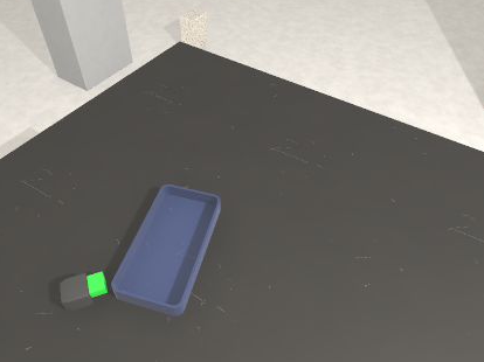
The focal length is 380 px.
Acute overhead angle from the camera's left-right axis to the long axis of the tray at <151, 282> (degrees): 76
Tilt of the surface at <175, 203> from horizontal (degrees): 0
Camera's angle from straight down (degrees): 41
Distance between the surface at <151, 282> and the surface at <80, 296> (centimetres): 6
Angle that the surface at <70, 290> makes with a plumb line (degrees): 87
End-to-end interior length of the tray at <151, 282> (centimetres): 13
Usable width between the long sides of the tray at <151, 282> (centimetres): 6
